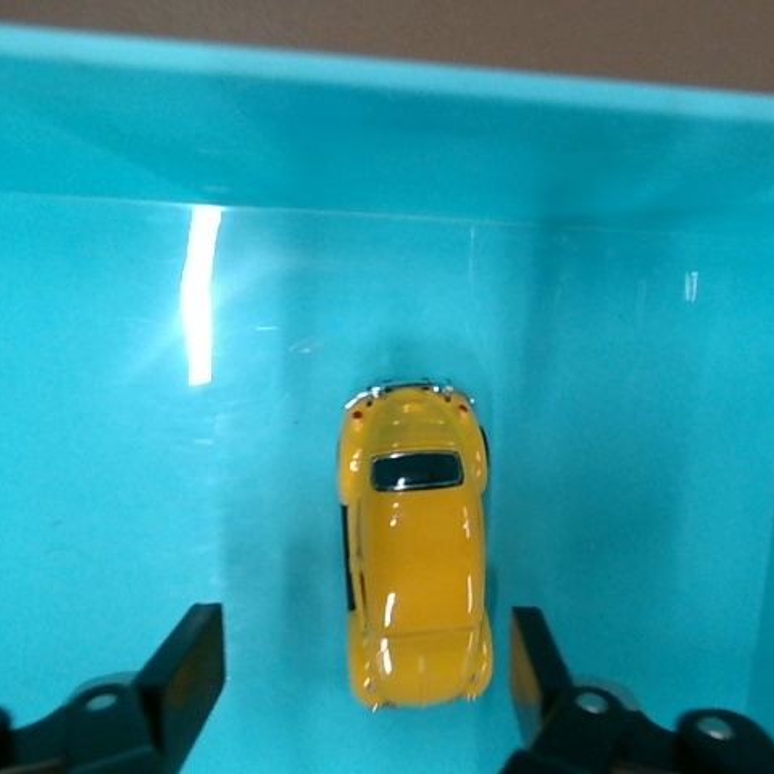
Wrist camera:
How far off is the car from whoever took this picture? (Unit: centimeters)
around 17.1 centimeters
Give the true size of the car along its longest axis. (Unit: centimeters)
around 9.2 centimeters
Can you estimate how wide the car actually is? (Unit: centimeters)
around 4.0 centimeters
